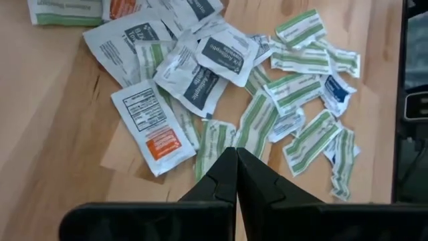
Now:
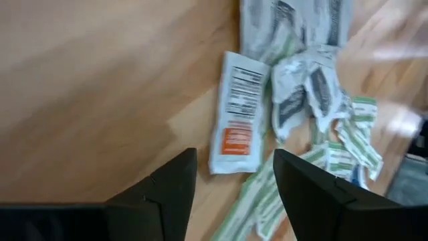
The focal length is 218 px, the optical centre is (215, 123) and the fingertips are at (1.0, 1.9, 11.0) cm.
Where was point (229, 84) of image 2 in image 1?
[128, 113]
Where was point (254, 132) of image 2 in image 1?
[175, 128]
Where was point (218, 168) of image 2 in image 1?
[161, 169]
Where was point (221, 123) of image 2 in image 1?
[140, 141]
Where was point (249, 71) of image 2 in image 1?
[138, 93]
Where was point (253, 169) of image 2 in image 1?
[193, 152]
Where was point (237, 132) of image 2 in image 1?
[159, 138]
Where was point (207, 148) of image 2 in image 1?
[144, 162]
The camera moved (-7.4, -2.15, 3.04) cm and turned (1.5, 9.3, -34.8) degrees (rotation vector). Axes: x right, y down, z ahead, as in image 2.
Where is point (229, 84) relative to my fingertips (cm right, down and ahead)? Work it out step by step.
In image 1: (128, 113)
Lens distortion: small
With the camera's turn undone = (128, 113) rotated by (-1.5, -9.3, 34.8) degrees = (108, 56)
Parallax in x = 108 - 229 = -121 px
Pixels from centre = 108 - 215 = -107 px
Depth = (focal length * move right - pixels from centre * move ahead) / parallax = (218 * (-7.4) - (-107) * 3.04) / (-121) = (-1613.2 - (-325.28)) / (-121) = -1287.92 / (-121) = 10.6 cm
Right of the camera = (x - centre x) * depth / focal length = (229 - 215) * 10.6 / 218 = 0.7 cm
Down from the camera = (y - centre y) * depth / focal length = (84 - 123) * 10.6 / 218 = -1.9 cm
Offset = (right, down, depth) - fingertips = (0.7, -1.9, 10.6) - (1.0, 1.9, 11.0) = (-0.3, -3.8, -0.4) cm
Between the fingers? no
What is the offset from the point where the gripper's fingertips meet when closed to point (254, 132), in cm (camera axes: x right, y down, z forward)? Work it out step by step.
In image 1: (175, 128)
Lens distortion: small
With the camera's turn undone = (175, 128) rotated by (-1.5, -9.3, 34.8) degrees = (142, 98)
Parallax in x = 142 - 254 = -112 px
Pixels from centre = 142 - 215 = -73 px
Depth = (focal length * move right - pixels from centre * move ahead) / parallax = (218 * (-7.4) - (-73) * 3.04) / (-112) = (-1613.2 - (-221.92)) / (-112) = -1391.28 / (-112) = 12.4 cm
Right of the camera = (x - centre x) * depth / focal length = (254 - 215) * 12.4 / 218 = 2.2 cm
Down from the camera = (y - centre y) * depth / focal length = (132 - 123) * 12.4 / 218 = 0.5 cm
Offset = (right, down, depth) - fingertips = (2.2, 0.5, 12.4) - (1.0, 1.9, 11.0) = (1.2, -1.4, 1.4) cm
Between the fingers? no
